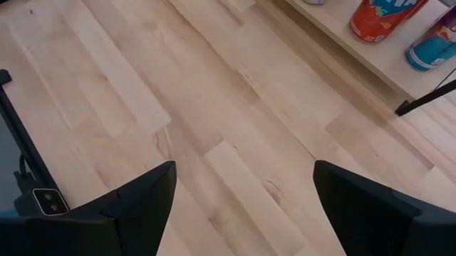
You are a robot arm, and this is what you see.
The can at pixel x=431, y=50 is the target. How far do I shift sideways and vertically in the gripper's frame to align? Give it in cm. right: 28 centimeters and up: 5 centimeters
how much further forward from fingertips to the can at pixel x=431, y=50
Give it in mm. 250 millimeters
